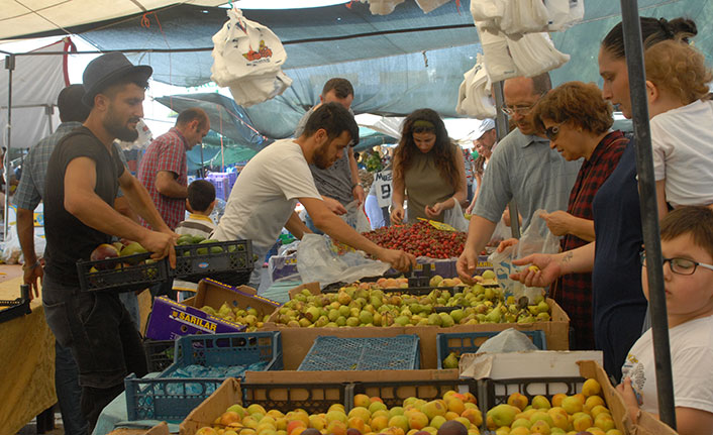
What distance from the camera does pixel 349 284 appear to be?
387 cm

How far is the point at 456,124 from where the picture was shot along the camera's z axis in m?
15.9

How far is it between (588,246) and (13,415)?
3.48m

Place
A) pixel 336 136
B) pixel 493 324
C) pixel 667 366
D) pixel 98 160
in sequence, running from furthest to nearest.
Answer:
1. pixel 336 136
2. pixel 98 160
3. pixel 493 324
4. pixel 667 366

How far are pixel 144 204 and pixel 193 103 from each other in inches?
329

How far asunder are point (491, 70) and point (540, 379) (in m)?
1.91

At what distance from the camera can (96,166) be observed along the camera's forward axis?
2953 millimetres

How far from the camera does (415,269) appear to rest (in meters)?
4.24

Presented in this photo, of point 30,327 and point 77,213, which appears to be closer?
point 77,213

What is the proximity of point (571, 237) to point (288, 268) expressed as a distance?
256 cm

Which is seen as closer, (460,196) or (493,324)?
(493,324)

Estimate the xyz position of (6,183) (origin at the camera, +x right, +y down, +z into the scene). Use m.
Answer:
(-3.66, -0.36, 6.67)

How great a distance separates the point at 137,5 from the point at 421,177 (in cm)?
324

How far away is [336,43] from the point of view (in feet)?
24.7

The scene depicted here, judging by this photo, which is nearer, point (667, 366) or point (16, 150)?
point (667, 366)

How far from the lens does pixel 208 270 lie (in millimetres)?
3094

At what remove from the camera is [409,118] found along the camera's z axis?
17.6ft

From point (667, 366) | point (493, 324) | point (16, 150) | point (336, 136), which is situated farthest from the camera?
point (16, 150)

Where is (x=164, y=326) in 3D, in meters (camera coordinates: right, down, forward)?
(-0.82, 0.47, 2.72)

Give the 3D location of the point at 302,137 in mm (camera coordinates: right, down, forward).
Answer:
(-313, -462, 3693)

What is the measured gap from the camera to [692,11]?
5746mm

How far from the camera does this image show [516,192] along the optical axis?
3434 mm

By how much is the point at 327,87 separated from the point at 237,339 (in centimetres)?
331
